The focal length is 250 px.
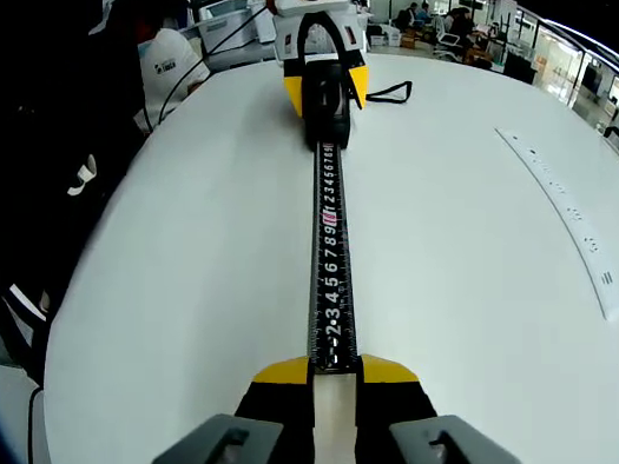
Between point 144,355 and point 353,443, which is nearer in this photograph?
point 353,443

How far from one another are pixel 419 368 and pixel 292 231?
0.128 metres

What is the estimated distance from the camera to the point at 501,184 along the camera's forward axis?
19.4 centimetres

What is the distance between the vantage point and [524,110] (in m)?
0.322

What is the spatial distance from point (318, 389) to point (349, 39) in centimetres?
31.3

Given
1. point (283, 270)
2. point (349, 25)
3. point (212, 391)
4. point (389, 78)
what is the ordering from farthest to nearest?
point (389, 78)
point (349, 25)
point (283, 270)
point (212, 391)

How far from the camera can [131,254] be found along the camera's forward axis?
195 mm

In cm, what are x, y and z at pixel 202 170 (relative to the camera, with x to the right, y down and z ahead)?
(-12.1, -6.9, 25.6)

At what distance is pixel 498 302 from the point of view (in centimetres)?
12.8

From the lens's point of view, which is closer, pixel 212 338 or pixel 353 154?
pixel 212 338

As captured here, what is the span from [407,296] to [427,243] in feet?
0.151

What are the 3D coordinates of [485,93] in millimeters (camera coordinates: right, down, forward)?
(348, -292, 357)

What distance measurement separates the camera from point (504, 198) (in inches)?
7.19

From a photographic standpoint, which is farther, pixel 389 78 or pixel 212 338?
pixel 389 78

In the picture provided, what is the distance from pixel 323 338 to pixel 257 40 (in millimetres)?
1609

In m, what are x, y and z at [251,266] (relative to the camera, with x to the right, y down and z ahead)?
(-0.041, 0.024, 0.171)

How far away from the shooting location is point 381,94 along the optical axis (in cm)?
33.2

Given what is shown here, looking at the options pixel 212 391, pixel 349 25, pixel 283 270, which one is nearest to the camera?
pixel 212 391

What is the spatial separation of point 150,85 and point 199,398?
3.129 feet

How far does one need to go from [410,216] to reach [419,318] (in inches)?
3.24

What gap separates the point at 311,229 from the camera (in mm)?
185

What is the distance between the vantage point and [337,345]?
0.381ft

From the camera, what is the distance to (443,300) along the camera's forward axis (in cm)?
13.7
